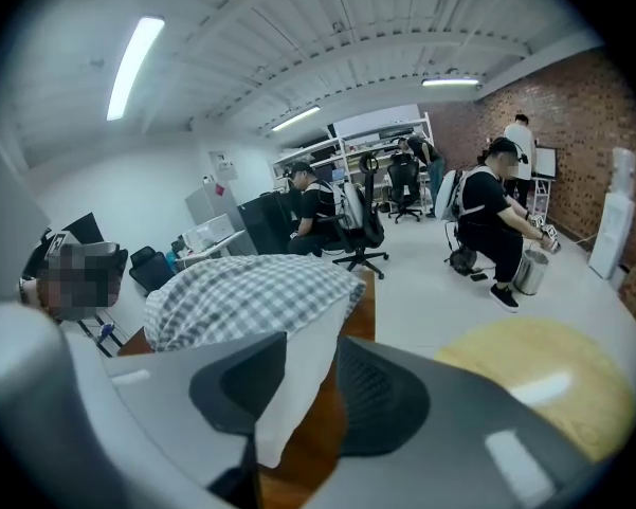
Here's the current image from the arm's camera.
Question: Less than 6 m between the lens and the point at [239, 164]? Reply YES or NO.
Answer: YES

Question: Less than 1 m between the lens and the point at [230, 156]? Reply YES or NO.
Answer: NO

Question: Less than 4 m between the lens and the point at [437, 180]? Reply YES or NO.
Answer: YES

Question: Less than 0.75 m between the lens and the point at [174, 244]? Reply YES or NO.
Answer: NO

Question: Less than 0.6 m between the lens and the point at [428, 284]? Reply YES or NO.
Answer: NO

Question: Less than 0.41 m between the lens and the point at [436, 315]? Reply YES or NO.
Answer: NO

